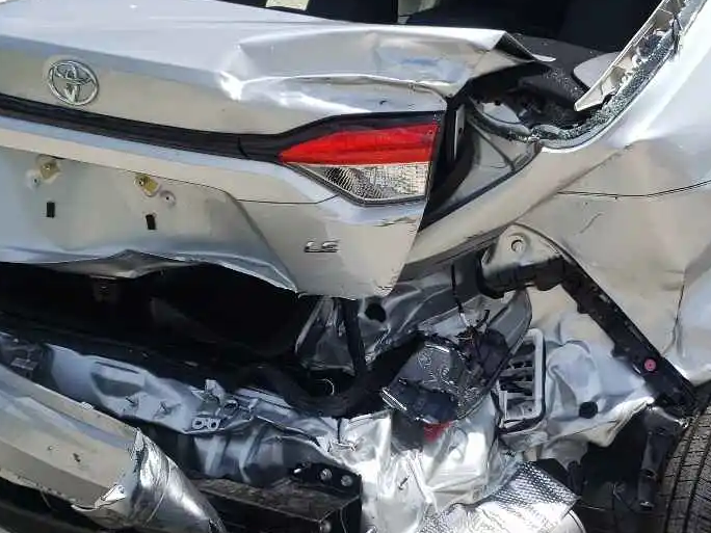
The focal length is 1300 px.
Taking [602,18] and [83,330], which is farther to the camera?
[602,18]

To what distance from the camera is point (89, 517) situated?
2.50 m

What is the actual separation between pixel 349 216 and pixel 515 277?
50 centimetres

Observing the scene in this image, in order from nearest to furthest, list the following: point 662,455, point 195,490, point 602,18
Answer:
point 195,490
point 662,455
point 602,18

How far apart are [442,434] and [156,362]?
609 mm

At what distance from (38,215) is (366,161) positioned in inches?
29.5

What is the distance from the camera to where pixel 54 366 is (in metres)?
2.76

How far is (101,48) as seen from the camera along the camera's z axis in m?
2.58

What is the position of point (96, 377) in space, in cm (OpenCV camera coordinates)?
(-54, 23, 269)

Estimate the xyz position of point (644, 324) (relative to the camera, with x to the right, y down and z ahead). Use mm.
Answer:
(606, 123, 2702)

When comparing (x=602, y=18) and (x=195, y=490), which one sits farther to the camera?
(x=602, y=18)

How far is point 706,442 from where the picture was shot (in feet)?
9.00

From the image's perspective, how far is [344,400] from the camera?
101 inches

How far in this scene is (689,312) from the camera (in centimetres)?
271

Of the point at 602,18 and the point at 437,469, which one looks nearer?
the point at 437,469

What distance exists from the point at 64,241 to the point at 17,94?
31 centimetres

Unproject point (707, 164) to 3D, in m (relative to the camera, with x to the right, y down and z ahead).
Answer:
(0.73, -0.21, 2.71)

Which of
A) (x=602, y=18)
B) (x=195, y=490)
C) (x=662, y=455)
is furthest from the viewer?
(x=602, y=18)

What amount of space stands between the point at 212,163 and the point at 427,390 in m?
0.65

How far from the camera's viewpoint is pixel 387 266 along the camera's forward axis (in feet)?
7.95

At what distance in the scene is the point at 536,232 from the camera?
2.67 m

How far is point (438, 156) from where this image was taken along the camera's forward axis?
2611 millimetres

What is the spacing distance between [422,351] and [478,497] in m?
0.32
